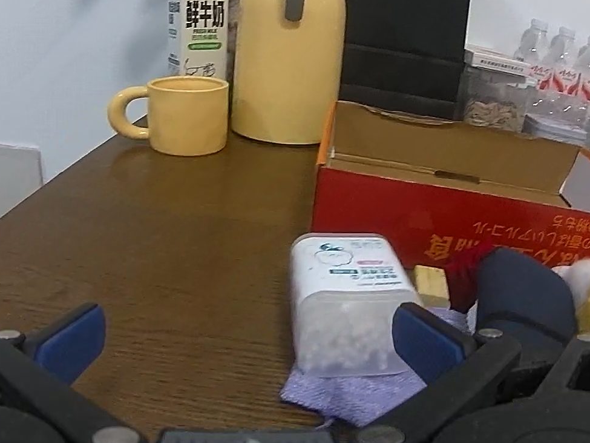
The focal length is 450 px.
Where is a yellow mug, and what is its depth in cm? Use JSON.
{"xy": [186, 106], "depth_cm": 48.6}
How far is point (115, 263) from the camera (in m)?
0.308
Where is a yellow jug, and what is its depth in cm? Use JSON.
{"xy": [294, 5], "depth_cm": 47.4}
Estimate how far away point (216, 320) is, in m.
0.262
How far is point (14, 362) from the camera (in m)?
0.080
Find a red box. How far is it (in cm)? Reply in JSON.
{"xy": [458, 174], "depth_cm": 50.1}
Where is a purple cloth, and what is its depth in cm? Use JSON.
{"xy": [354, 399], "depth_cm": 20.0}
